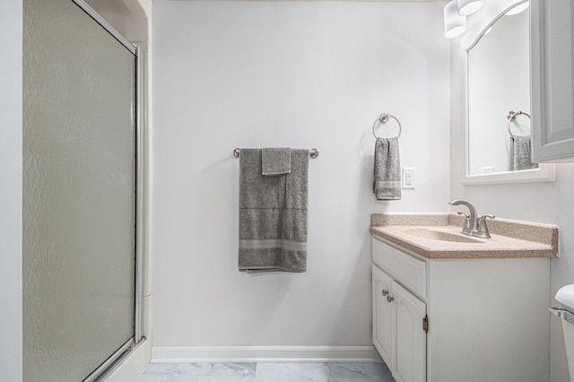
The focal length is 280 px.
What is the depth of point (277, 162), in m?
1.662
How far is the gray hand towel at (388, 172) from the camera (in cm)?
165.9
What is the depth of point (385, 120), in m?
1.752
